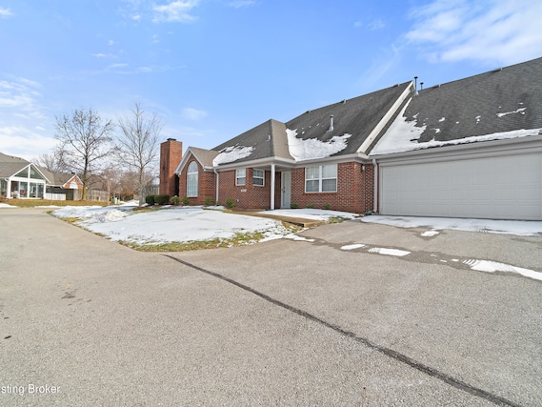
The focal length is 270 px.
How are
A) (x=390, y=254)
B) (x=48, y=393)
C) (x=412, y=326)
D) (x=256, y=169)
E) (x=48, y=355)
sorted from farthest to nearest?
1. (x=256, y=169)
2. (x=390, y=254)
3. (x=412, y=326)
4. (x=48, y=355)
5. (x=48, y=393)

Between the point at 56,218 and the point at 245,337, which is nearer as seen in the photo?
the point at 245,337

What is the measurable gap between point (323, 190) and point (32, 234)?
12434mm

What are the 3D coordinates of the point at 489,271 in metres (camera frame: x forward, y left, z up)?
(4.58, -3.52, -1.09)

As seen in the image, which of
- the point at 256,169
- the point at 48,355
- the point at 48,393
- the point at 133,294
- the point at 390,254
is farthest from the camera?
the point at 256,169

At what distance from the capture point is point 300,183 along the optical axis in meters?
15.2

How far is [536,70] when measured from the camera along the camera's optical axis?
12794 mm

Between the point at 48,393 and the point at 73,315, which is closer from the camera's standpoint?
the point at 48,393

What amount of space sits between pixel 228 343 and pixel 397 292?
8.14ft

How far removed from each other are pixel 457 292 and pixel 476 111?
11945 mm

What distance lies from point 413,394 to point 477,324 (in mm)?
1517

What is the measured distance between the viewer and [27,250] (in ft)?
22.8

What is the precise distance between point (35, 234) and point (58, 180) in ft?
160

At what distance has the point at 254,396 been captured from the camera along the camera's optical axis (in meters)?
1.86

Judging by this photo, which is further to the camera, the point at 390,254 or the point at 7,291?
the point at 390,254

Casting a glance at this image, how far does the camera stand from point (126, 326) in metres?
2.85

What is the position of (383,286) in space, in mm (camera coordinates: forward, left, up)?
(4039, -1623, -1202)

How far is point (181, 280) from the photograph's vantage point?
4.42m

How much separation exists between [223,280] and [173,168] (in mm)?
18636

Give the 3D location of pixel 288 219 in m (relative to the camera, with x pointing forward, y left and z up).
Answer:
(10.62, -0.65, -0.62)

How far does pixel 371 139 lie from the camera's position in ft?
44.8

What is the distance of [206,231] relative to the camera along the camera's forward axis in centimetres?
874

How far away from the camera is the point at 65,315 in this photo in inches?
123
